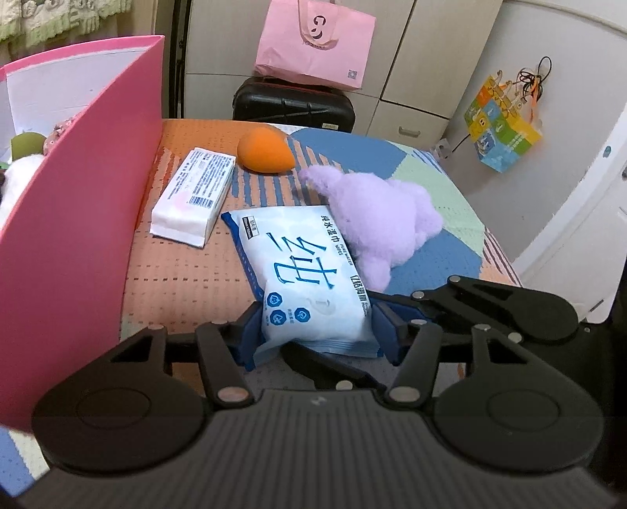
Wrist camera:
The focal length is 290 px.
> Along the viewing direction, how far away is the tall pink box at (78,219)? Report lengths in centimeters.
8.7 centimeters
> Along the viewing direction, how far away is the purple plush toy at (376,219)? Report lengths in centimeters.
19.5 centimeters
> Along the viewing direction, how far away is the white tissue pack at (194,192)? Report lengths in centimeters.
18.7 centimeters
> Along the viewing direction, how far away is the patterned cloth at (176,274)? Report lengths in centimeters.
16.7 centimeters
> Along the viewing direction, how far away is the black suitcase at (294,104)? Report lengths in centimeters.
73.3 centimeters
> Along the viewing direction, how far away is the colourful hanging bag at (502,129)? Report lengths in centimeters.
66.2 centimeters
